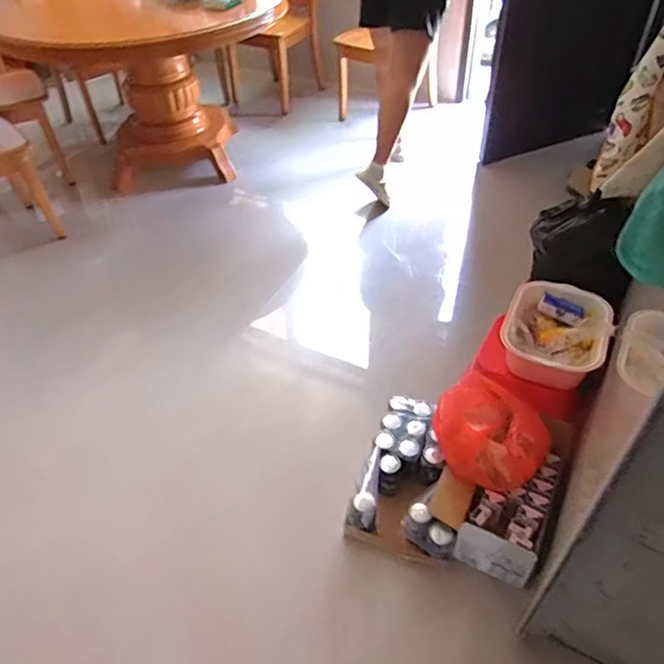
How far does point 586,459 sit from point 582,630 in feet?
1.27

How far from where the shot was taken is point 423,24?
77.74 inches

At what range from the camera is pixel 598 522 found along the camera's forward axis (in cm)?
85.9

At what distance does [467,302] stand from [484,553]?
68.17 inches

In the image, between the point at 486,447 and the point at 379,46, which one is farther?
the point at 379,46

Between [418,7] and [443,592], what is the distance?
1.88 meters

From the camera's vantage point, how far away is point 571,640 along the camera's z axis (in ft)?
3.75

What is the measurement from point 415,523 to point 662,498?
0.62 metres

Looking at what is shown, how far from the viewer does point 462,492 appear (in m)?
1.31

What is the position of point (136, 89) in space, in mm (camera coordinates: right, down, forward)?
(-879, -1087, 2482)

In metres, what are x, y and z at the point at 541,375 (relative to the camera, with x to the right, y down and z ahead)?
(0.489, 0.102, 1.291)

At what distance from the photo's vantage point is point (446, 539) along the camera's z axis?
1.25 m

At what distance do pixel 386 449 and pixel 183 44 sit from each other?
76.47 inches

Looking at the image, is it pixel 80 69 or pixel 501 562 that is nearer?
pixel 501 562

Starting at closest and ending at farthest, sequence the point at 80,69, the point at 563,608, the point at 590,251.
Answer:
the point at 563,608 < the point at 590,251 < the point at 80,69

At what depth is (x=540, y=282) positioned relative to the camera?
146.6 centimetres

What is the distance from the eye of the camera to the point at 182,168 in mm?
2558

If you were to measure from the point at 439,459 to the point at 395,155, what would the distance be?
1.49m

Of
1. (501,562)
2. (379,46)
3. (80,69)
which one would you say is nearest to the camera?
(501,562)

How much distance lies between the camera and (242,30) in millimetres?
2459

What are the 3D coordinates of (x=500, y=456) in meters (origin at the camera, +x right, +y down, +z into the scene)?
(0.388, 0.286, 1.274)

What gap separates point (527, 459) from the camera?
128.1cm
